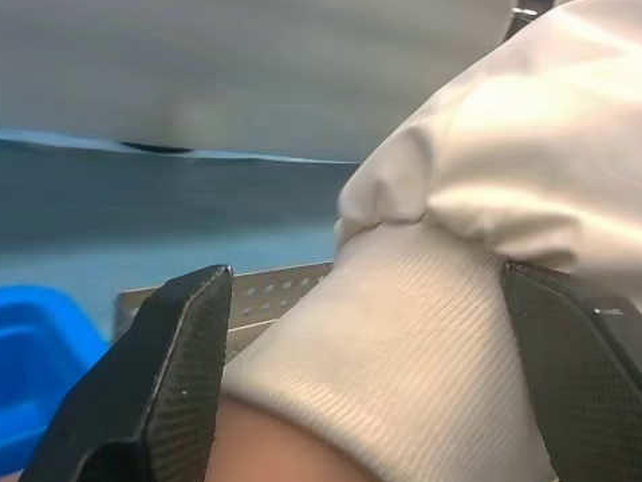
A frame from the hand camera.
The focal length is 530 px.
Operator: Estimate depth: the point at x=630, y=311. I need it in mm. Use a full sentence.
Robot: The point at x=630, y=311 sits 73 mm from the camera.
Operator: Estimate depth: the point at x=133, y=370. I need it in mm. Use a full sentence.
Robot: The point at x=133, y=370 sits 66 mm from the camera.
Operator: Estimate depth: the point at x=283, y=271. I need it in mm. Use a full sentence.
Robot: The point at x=283, y=271 sits 340 mm from the camera.
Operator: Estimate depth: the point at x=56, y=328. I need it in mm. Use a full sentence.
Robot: The point at x=56, y=328 sits 196 mm from the camera.
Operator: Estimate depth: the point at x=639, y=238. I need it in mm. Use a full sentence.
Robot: The point at x=639, y=238 sits 96 mm from the camera.
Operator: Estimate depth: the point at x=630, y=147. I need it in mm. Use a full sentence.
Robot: The point at x=630, y=147 sits 100 mm from the camera.
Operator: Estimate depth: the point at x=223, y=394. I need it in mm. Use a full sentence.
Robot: The point at x=223, y=394 appears at a camera distance of 94 mm.
